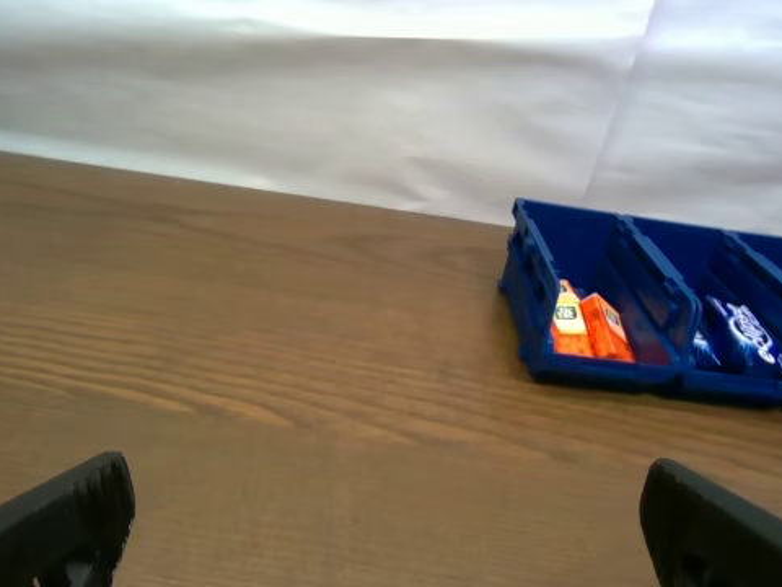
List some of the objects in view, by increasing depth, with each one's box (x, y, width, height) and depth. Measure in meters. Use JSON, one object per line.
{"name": "blue snack package", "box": [692, 329, 30, 41], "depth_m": 0.380}
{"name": "orange box", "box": [580, 294, 54, 68], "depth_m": 0.389}
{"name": "orange box", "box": [551, 280, 44, 77], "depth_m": 0.397}
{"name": "blue plastic bin", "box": [500, 199, 199, 189], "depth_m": 0.468}

